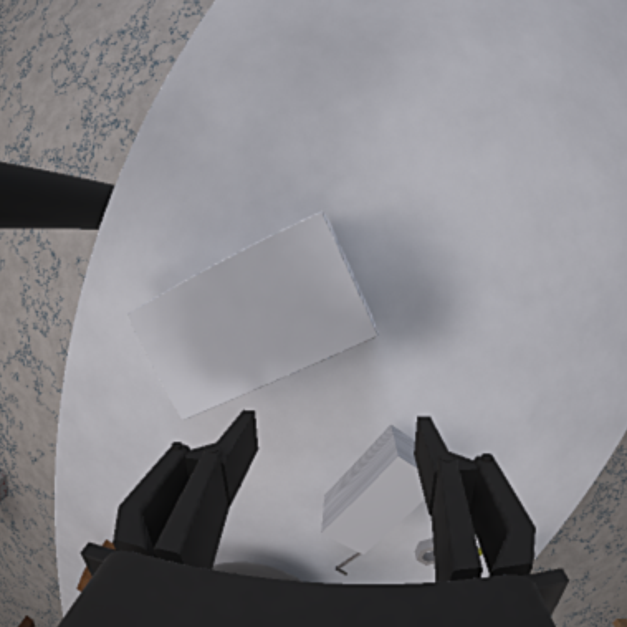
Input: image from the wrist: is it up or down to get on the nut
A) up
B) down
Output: B
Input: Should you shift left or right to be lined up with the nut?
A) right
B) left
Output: A
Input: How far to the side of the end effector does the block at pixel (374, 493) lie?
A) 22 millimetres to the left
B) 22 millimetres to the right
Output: B
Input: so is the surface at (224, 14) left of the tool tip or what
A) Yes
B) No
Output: A
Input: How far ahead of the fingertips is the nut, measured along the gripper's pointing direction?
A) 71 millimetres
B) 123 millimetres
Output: B
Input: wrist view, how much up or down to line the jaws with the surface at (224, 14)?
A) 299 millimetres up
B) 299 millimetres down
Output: A
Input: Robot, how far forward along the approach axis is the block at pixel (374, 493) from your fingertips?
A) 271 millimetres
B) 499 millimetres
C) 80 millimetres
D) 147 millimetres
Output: C
